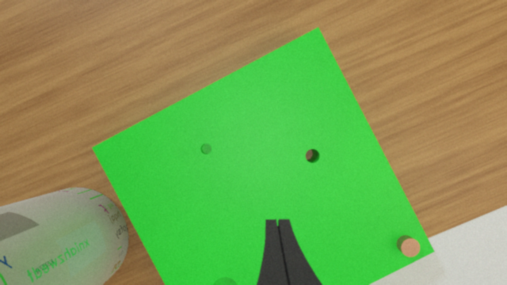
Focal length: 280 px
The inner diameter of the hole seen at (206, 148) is 0.7 centimetres.
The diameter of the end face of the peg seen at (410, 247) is 1.2 centimetres.
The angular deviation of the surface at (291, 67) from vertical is 90°.
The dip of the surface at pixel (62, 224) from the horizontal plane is 90°.
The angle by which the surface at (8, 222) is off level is 90°.
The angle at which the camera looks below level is 88°.
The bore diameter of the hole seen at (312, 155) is 0.9 centimetres.
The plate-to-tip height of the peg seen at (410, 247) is 0.6 centimetres.
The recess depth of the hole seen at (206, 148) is 0.5 centimetres.
